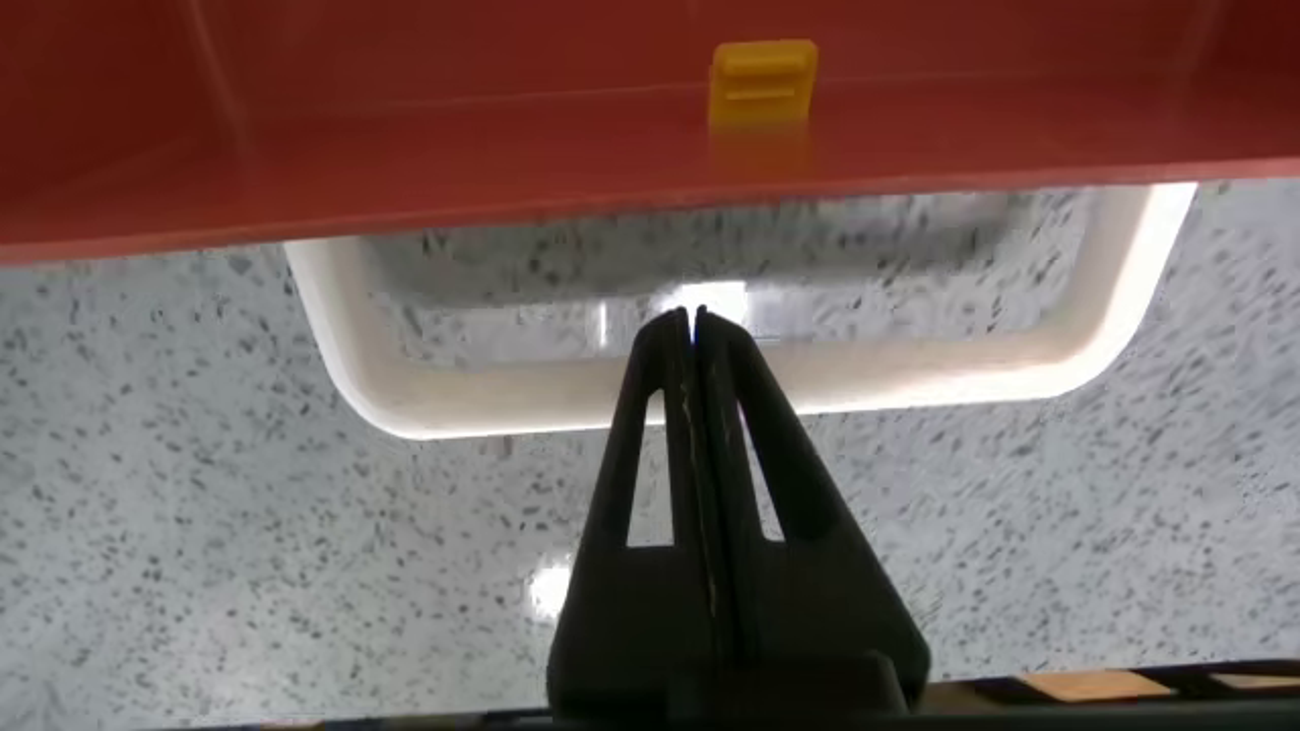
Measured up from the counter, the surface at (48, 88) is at 3cm.
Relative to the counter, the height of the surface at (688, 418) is 6cm.
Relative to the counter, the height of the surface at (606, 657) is 10cm.
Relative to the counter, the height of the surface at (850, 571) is 9cm.
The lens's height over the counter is 14cm.
